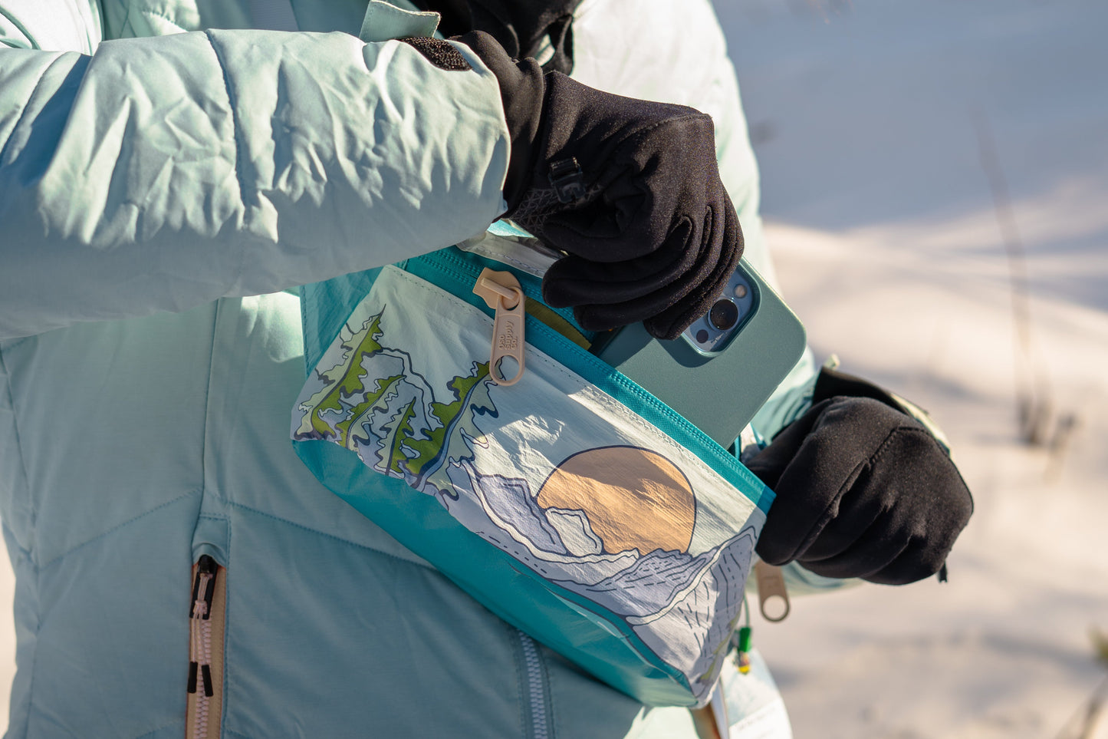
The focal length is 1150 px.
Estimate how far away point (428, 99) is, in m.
0.499
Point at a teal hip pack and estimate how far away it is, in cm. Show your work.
Location: (527, 470)
Opposite edges: (305, 288), (730, 637)
Size in the image = √((730 − 305)² + (637 − 288)²) = 550 px
Real size ≈ 28.3 cm
Distance from the camera = focal length × real size ÷ size in the image = 1150 × 28.3 ÷ 550 = 59.2 cm
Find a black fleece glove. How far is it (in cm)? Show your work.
Location: (615, 196)
Opposite edges: (480, 32), (704, 312)
Size in the image = √((704 − 480)² + (312 − 32)²) = 359 px
Real size ≈ 16.4 cm
Distance from the camera = focal length × real size ÷ size in the image = 1150 × 16.4 ÷ 359 = 52.5 cm
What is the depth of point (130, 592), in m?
0.614
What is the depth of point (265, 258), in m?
0.499
